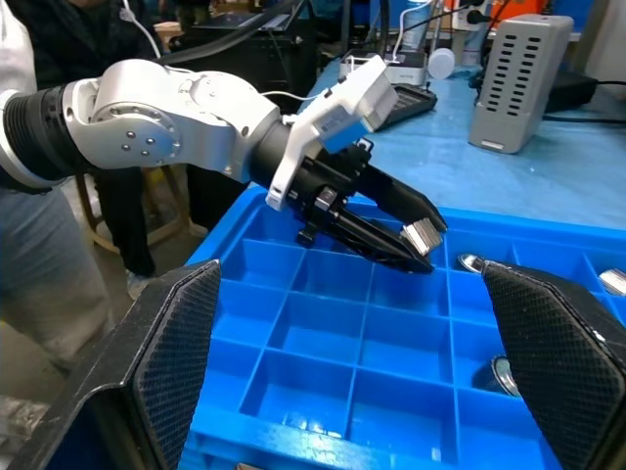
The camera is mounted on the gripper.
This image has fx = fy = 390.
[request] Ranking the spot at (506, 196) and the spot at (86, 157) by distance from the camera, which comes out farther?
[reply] The spot at (506, 196).
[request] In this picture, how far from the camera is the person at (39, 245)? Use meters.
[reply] About 0.590 metres.
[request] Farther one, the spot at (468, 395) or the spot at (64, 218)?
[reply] The spot at (64, 218).
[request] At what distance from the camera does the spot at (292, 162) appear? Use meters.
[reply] About 0.245 metres.
